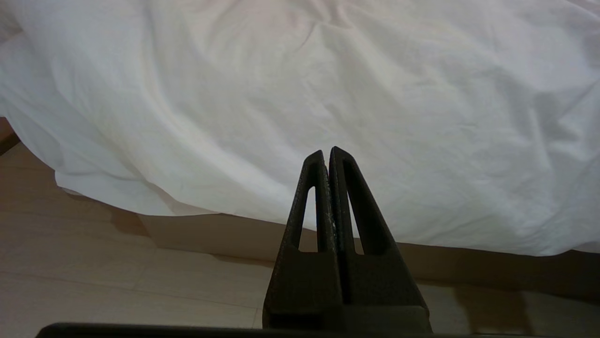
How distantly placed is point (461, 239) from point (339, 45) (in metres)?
0.304

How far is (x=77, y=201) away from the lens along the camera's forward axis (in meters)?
0.971

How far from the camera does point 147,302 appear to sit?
0.749 m

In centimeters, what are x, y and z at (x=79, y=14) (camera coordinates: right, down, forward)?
(-29.5, -21.0, 39.3)

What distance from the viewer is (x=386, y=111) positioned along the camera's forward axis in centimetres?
36.3

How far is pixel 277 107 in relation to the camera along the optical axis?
0.375 meters

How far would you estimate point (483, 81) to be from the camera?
0.352m

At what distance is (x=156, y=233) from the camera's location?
79.3 cm

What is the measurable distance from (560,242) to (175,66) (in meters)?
0.548

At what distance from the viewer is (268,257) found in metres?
0.783

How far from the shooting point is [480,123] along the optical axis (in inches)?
13.91

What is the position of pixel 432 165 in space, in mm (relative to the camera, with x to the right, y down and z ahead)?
(155, -10, 363)

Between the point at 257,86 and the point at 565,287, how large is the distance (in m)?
0.813

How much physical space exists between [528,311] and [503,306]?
53 millimetres

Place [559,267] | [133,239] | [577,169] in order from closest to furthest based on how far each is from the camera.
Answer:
[577,169] → [559,267] → [133,239]

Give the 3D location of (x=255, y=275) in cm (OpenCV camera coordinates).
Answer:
(-12.2, 26.3, 78.0)

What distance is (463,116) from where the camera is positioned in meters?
0.354

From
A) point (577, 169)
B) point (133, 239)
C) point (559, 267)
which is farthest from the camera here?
point (133, 239)

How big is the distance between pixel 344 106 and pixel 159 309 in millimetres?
682

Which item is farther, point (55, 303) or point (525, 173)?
point (55, 303)

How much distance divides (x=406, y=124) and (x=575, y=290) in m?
0.681

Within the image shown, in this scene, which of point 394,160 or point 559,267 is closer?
point 394,160

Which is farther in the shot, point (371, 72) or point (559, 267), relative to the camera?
point (559, 267)
